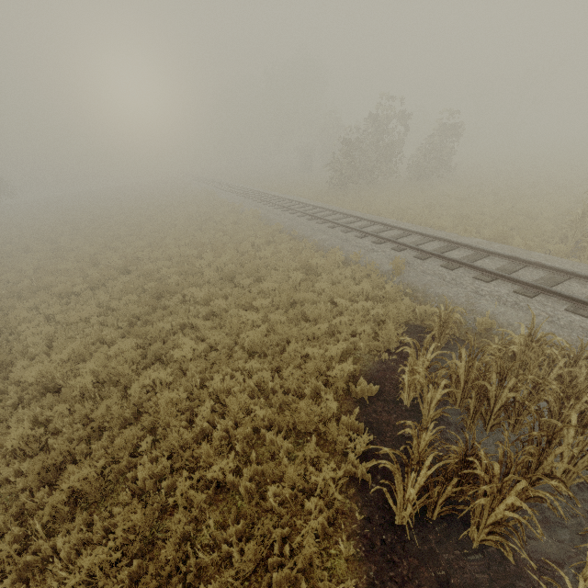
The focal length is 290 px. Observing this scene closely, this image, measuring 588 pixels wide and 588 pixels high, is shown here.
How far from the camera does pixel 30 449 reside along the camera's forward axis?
604 cm

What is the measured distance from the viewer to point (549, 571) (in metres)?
3.80

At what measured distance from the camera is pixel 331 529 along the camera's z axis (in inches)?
166

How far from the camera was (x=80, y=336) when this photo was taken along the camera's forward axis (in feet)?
31.7

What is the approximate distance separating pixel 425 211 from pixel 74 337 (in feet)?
59.5

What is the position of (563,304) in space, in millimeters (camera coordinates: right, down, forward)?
(7022, 275, 7656)

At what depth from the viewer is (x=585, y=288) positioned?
8234 mm

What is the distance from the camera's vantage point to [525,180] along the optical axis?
2250 centimetres

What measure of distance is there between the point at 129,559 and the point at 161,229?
20805 mm

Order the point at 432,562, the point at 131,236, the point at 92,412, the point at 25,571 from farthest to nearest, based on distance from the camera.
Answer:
1. the point at 131,236
2. the point at 92,412
3. the point at 25,571
4. the point at 432,562

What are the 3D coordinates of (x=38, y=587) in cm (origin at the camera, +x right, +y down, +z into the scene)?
(-354, 406, 406)

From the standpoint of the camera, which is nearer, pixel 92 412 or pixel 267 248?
pixel 92 412

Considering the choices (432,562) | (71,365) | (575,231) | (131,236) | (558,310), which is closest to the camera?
(432,562)

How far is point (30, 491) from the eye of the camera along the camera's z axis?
540 cm

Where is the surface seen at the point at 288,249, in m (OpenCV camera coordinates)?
(-0.30, -2.25, 14.81)

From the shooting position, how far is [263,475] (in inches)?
204

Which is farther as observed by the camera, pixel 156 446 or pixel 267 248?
pixel 267 248

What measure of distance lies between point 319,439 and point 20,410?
7095 millimetres

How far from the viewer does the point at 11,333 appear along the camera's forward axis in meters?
10.2
